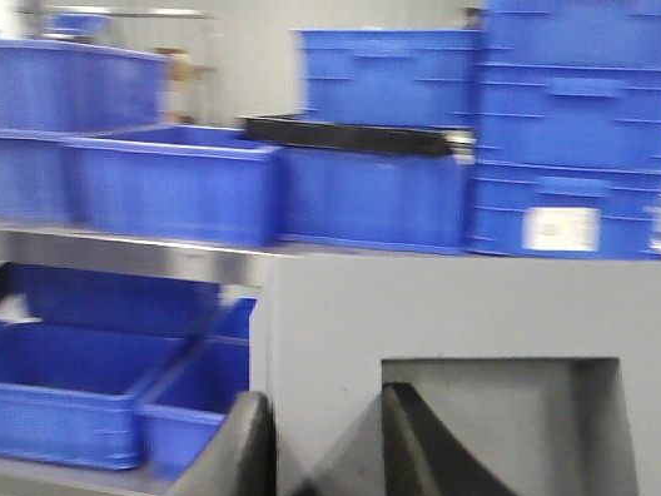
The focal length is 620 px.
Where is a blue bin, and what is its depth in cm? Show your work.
Pixel: (168, 182)
Edges: (76, 174), (279, 191)
Size in the image = √((279 − 76)² + (191 − 174)²) = 204 px
Actual size ≈ 34.3 cm
Distance = focal length × actual size ÷ size in the image = 620 × 34.3 ÷ 204 = 104.2 cm
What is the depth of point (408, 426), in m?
0.099
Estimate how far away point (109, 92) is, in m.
1.166
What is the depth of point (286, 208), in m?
1.050
